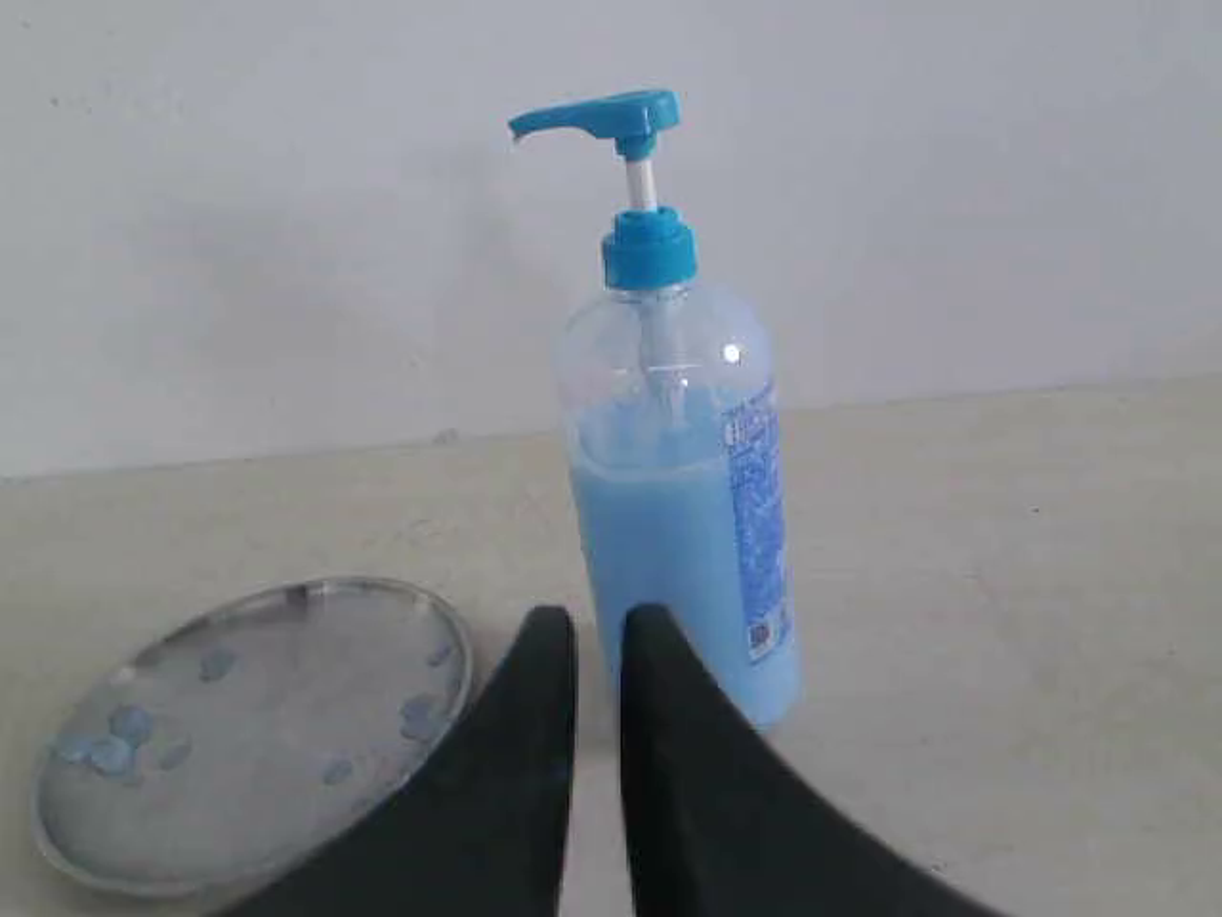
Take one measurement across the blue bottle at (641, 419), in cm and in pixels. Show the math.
Physical size ≈ 8.4 cm
Edge pixels: (566, 432), (777, 396)
Apparent size = √((777 - 566)² + (432 - 396)²) = 214 px
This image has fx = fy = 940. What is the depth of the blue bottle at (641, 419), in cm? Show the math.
Depth = focal length · physical size / apparent size = 940 · 8.4 / 214 = 36.9 cm
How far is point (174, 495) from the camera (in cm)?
74.8
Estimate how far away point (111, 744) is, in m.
0.47
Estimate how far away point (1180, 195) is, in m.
0.62
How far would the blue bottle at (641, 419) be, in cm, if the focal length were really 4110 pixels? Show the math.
Depth = focal length · physical size / apparent size = 4110 · 8.4 / 214 = 161.3 cm
